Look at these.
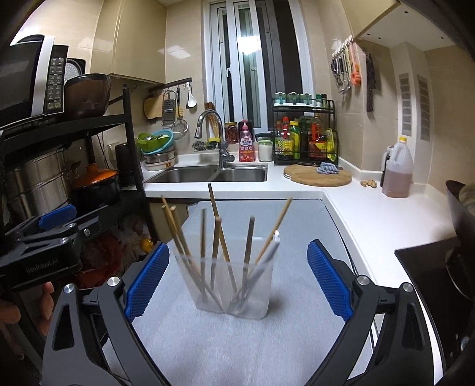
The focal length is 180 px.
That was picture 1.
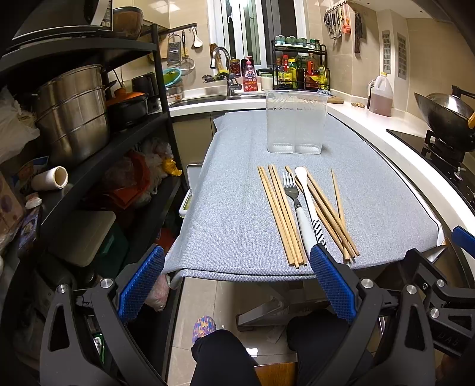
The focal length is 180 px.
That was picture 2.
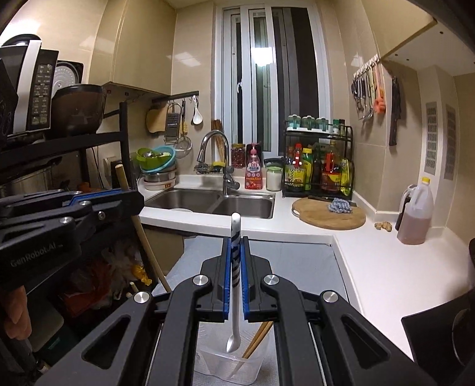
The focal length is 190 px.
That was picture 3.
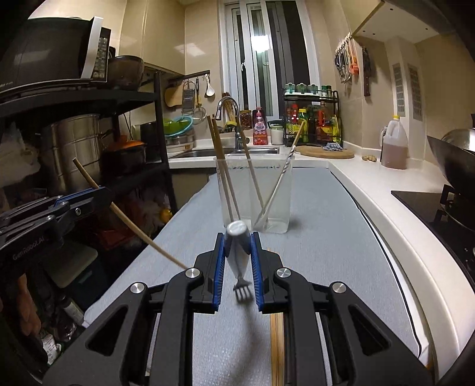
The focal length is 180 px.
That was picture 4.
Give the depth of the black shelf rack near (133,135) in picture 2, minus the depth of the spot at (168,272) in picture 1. 6.5 inches.
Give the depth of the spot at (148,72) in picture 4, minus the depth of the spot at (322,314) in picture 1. 31.0 inches.
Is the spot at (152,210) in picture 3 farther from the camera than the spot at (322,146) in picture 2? Yes.
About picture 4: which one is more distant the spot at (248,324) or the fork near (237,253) The spot at (248,324).
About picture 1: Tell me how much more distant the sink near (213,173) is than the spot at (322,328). Around 33.1 inches.
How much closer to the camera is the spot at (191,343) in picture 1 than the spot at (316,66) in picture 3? 29.8 inches.
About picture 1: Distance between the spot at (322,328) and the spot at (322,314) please Around 1.3 inches.
